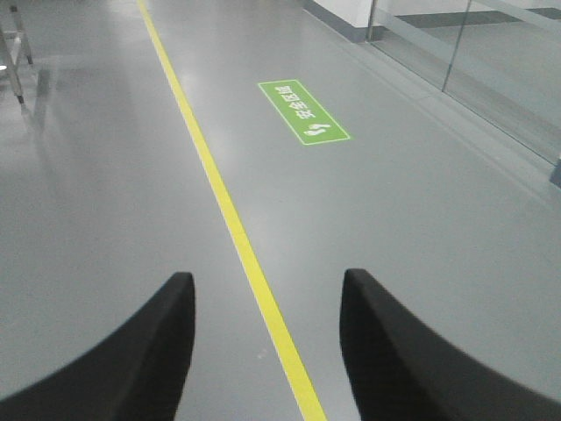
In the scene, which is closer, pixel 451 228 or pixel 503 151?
pixel 451 228

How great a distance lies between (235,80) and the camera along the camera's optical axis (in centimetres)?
267.4

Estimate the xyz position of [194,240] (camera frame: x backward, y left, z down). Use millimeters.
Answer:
(-1521, 267, 175)

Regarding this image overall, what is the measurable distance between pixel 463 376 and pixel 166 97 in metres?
2.497

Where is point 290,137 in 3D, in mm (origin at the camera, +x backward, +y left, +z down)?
(-2149, -101, -267)

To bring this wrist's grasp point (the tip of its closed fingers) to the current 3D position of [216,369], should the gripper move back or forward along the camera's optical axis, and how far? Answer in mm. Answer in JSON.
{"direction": "forward", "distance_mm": 1017}

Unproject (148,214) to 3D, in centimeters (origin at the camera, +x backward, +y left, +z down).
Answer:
(-162.4, 45.6, 8.8)

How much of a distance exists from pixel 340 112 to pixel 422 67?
0.842 meters

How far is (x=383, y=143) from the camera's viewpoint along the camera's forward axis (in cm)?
215.0

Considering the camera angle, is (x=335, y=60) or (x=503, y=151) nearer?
(x=503, y=151)

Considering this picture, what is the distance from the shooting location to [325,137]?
2.168 metres

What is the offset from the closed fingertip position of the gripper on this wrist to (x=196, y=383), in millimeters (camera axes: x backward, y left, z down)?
(-983, 186, 458)

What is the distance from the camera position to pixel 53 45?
2988 mm

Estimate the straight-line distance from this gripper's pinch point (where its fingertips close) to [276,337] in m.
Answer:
1.170

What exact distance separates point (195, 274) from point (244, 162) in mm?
682

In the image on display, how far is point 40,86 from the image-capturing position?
2462 mm

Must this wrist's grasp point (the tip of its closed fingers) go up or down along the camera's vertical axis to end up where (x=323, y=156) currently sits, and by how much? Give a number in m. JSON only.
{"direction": "up", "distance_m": 0.191}

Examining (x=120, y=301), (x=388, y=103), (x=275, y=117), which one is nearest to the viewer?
(x=120, y=301)

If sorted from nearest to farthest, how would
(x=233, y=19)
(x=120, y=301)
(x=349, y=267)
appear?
(x=120, y=301) → (x=349, y=267) → (x=233, y=19)

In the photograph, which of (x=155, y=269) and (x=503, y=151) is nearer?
(x=155, y=269)

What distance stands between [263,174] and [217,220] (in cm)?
35.3

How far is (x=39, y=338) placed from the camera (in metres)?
1.185

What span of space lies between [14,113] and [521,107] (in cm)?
255.8

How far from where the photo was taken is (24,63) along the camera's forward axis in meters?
2.699

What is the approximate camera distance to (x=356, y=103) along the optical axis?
250.8 cm

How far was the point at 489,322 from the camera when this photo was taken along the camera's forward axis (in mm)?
1309

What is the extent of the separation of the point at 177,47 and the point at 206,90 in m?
0.740
